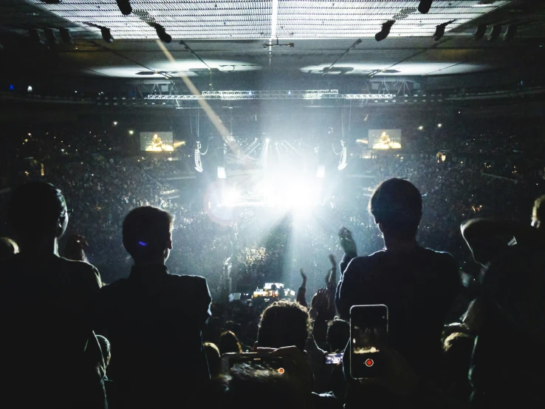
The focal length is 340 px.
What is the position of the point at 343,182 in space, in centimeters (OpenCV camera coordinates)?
(342, -106, 1628)

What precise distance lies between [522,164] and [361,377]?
13.7 metres

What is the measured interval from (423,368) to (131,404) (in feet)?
3.60

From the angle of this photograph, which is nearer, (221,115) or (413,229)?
(413,229)

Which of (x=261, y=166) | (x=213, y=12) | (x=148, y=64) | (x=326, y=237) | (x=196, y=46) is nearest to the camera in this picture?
(x=213, y=12)

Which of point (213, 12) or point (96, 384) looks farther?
point (213, 12)

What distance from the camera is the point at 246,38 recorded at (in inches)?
160

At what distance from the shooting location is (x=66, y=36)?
3.87 m

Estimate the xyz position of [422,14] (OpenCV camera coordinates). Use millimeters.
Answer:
(1418, -1791, 3201)

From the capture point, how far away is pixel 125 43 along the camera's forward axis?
4648 millimetres

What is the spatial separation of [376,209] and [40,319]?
4.38 ft

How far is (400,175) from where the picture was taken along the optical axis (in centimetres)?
1462

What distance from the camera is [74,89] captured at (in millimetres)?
8742

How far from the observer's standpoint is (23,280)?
4.19 feet

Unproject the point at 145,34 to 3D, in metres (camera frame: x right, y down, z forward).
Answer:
(-1.42, -1.90, 3.80)

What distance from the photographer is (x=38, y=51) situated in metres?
5.52

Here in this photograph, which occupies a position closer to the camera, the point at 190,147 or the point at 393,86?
the point at 393,86

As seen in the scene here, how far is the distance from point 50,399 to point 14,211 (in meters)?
0.73

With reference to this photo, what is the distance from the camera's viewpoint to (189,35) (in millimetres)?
3955

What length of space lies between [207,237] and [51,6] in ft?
28.2

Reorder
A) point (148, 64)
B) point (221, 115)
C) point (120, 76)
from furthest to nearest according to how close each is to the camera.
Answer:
1. point (221, 115)
2. point (120, 76)
3. point (148, 64)

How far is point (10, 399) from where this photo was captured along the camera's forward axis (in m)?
1.21

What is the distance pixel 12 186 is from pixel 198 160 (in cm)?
573
